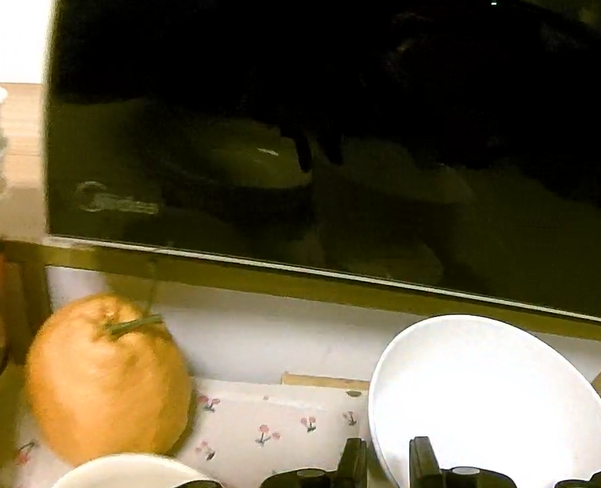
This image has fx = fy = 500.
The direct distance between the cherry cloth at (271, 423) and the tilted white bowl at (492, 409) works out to 16 centimetres.
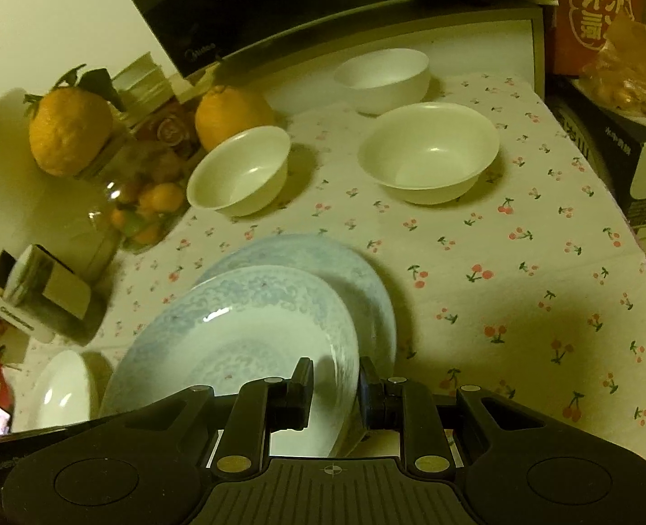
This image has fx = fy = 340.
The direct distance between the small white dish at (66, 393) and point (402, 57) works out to 55 centimetres.
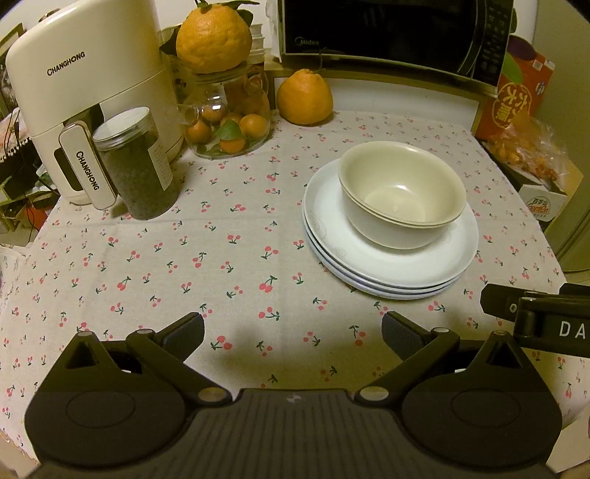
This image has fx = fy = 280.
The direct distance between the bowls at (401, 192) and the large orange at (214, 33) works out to 27 centimetres.
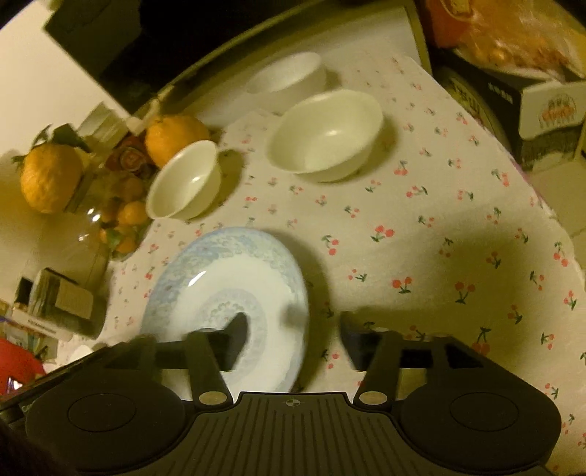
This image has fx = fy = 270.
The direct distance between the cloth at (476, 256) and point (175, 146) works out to 36 centimetres.
